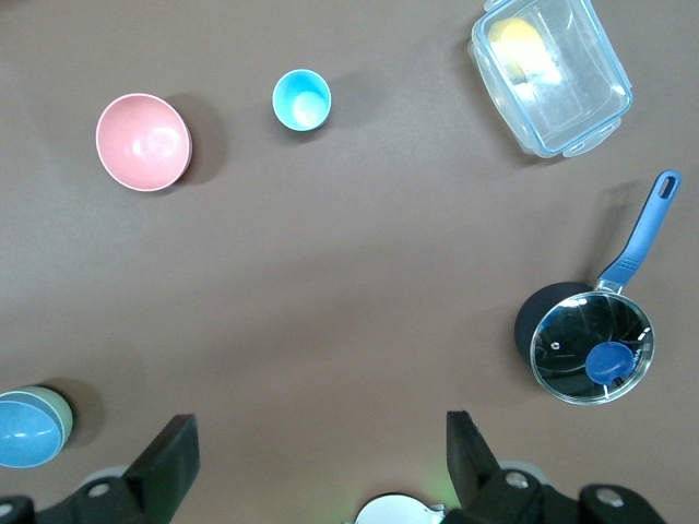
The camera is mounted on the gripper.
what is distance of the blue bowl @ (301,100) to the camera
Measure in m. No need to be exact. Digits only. 0.61
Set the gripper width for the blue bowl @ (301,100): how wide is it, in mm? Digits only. 80
